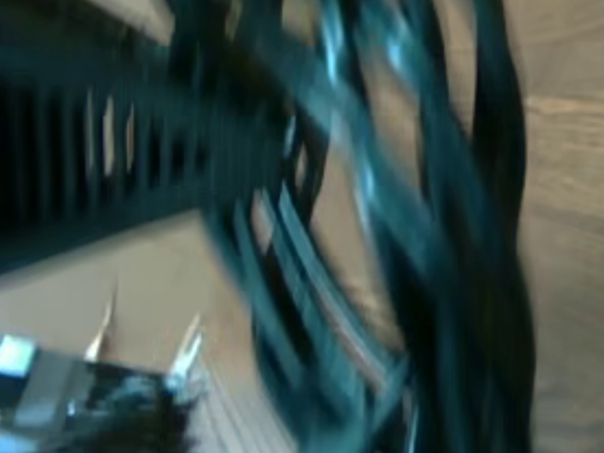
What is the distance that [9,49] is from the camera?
0.137m

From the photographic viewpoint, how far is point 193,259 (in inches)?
35.44

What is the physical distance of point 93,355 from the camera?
88.3 centimetres

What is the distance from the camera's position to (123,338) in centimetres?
89.0

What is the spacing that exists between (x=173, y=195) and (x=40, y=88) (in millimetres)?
32

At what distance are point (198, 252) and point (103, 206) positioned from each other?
2.471ft

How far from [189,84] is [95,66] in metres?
0.019

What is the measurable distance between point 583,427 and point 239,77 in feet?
0.890

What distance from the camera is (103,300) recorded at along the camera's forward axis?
876mm

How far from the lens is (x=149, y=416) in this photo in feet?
0.288

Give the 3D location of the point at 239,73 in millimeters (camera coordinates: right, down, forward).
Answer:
(-12, -32, 150)

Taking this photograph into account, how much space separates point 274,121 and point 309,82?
1.5 cm

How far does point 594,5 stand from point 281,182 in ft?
1.149

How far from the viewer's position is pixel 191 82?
0.493 feet

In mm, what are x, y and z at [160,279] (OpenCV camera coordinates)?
(-161, 60, 892)

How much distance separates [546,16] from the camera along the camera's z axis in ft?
1.508

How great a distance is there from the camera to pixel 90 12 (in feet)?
0.524

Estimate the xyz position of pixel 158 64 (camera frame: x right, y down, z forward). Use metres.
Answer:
(-0.029, -0.034, 0.151)
